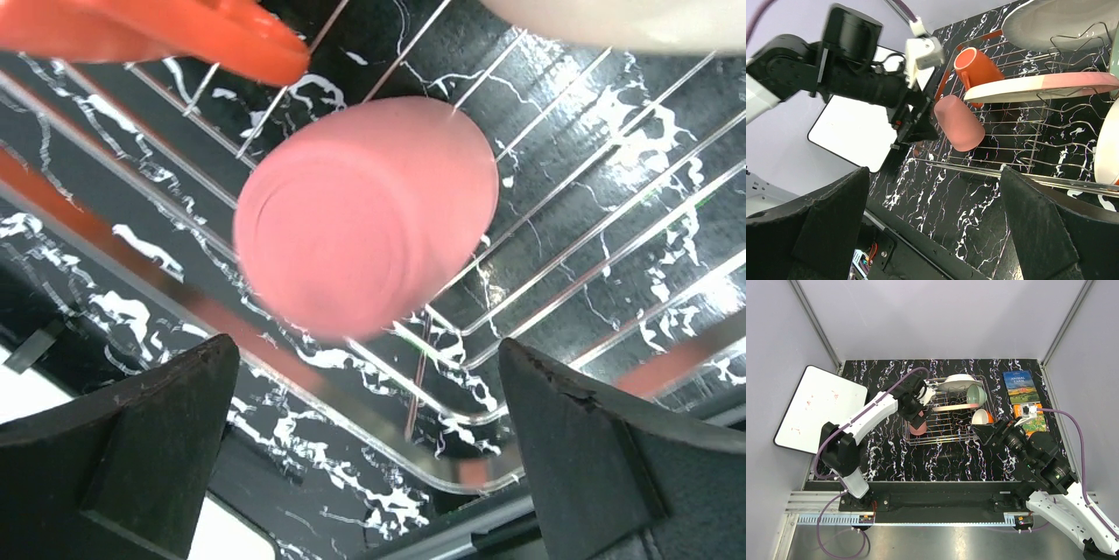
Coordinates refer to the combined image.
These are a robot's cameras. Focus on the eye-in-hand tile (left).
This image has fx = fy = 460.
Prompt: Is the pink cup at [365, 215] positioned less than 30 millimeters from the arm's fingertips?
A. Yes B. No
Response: B.

